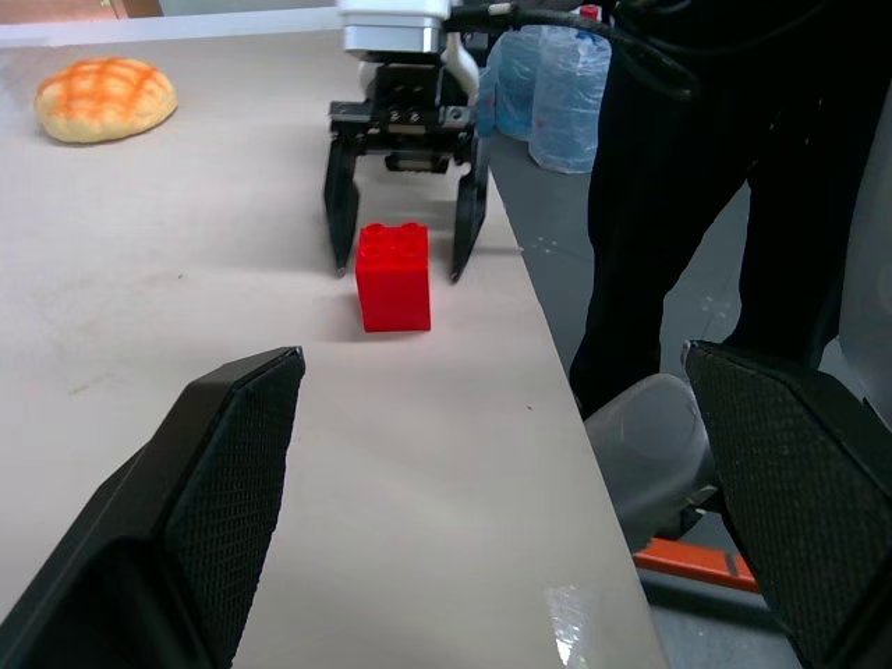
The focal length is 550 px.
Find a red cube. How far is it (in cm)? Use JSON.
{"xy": [392, 276], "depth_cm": 22.2}
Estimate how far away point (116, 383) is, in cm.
22.0
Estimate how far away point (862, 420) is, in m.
0.066
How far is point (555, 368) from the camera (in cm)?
22.8
